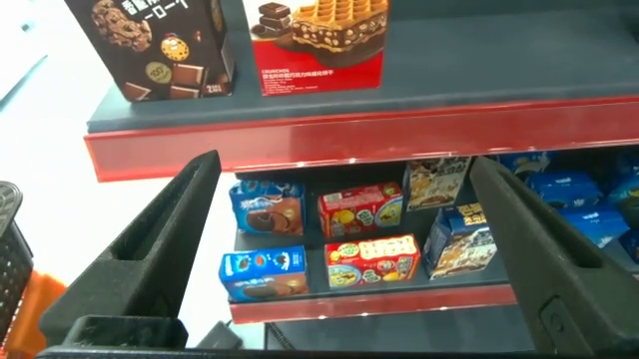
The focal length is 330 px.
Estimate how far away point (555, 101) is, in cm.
22.3
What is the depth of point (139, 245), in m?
0.084
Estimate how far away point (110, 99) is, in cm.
24.0
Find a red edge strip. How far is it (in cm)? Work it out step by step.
Pixel: (348, 135)
Edge pixels: (361, 114), (365, 161)
Apparent size = √((365 − 361)² + (161 − 114)²) = 47 px
Actual size ≈ 3.5 cm
Distance from the camera = focal length × actual size / apparent size = 330 × 3.5 / 47 = 24.6 cm
